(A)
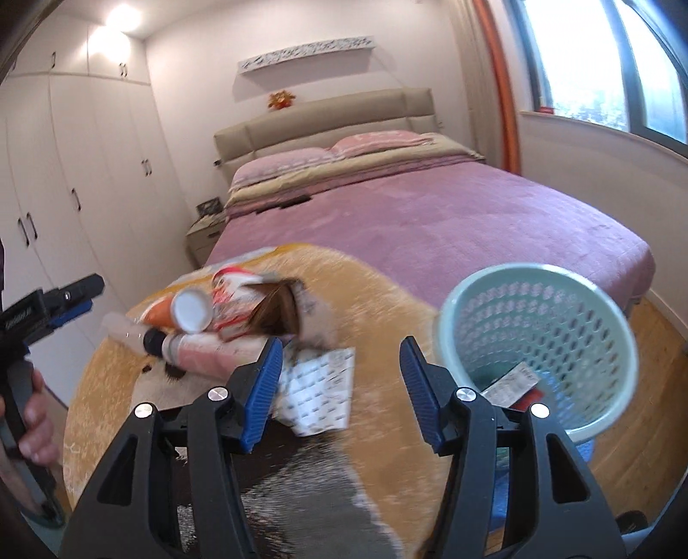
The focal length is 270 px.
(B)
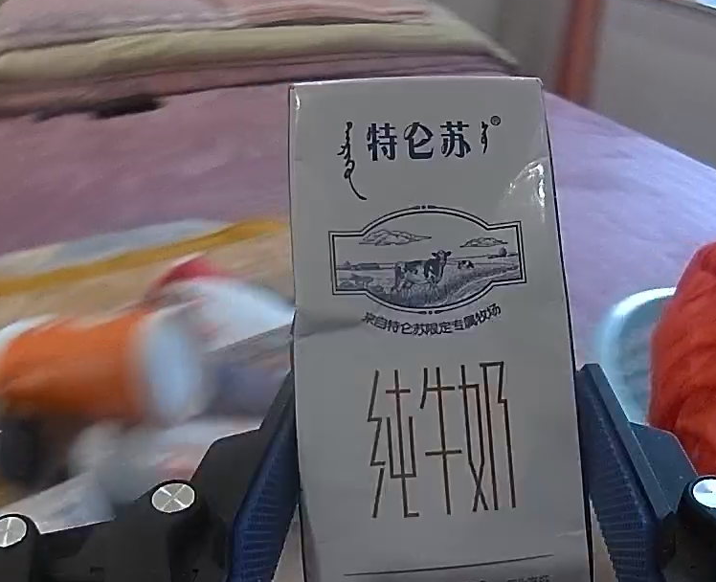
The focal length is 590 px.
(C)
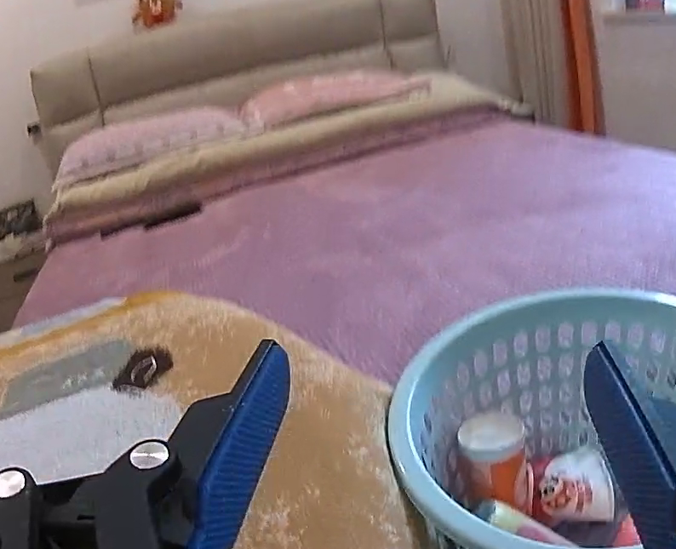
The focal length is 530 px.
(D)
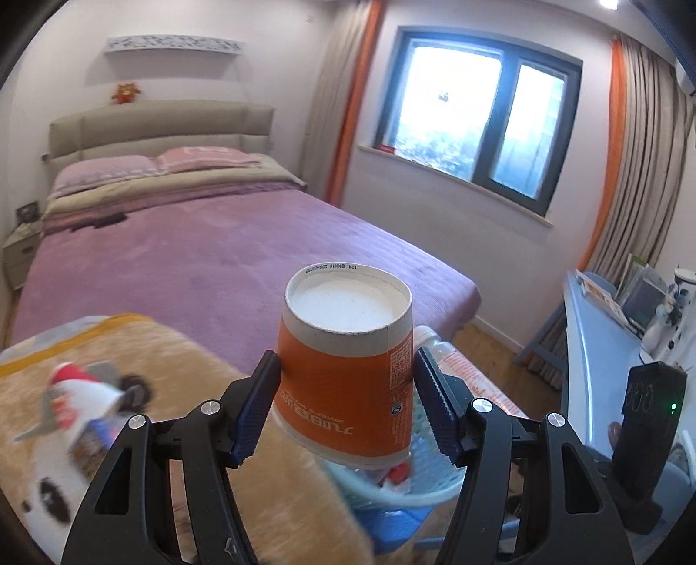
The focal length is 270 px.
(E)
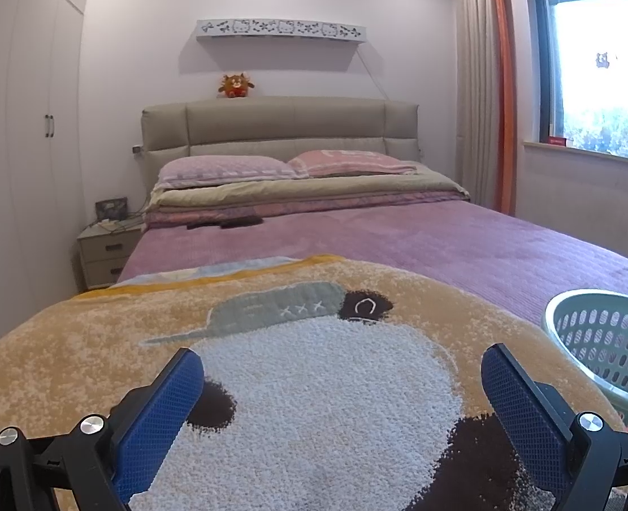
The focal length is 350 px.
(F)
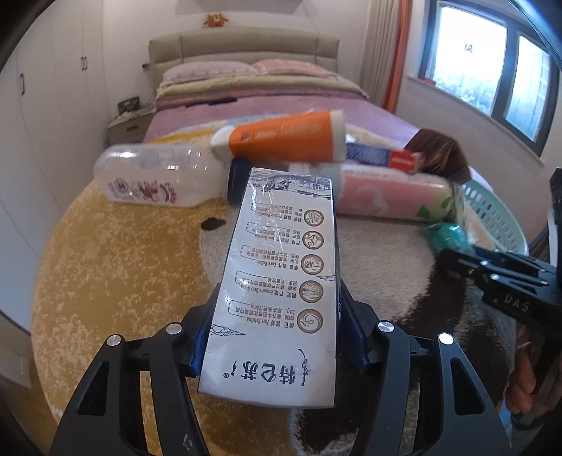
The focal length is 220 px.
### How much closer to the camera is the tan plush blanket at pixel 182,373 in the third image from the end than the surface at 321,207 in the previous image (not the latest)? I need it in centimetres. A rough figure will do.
138 centimeters

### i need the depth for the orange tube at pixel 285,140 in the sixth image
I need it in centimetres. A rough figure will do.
17 centimeters

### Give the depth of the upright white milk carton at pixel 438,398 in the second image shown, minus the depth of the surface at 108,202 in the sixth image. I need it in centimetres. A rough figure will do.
-9 centimeters

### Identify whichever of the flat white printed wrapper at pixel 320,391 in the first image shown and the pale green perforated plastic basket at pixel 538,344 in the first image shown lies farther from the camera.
The pale green perforated plastic basket

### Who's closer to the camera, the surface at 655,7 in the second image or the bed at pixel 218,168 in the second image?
The bed at pixel 218,168 in the second image

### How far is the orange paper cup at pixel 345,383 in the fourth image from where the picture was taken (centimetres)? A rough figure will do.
10 centimeters

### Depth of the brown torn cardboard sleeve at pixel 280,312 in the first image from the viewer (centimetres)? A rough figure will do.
21 centimeters

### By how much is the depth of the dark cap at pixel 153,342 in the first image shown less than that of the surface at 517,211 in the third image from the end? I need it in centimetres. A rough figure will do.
115 centimeters

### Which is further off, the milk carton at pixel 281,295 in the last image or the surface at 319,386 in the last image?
The milk carton at pixel 281,295 in the last image

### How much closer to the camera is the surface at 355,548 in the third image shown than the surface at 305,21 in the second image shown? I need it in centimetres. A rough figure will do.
140 centimeters

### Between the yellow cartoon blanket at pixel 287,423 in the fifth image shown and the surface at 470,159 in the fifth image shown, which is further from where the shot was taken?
The surface at 470,159 in the fifth image shown

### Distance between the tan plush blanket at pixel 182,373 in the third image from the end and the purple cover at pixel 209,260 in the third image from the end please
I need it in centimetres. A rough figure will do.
64 centimeters

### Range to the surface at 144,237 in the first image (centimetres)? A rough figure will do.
139 centimeters

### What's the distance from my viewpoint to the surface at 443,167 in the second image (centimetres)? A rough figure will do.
11 centimeters

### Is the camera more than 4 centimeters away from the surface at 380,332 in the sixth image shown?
Yes

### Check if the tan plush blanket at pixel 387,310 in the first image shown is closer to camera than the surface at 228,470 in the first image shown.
No

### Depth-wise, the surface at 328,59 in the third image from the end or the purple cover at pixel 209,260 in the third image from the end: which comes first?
The purple cover at pixel 209,260 in the third image from the end

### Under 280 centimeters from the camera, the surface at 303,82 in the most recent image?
Yes

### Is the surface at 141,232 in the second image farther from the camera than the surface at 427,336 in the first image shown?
Yes

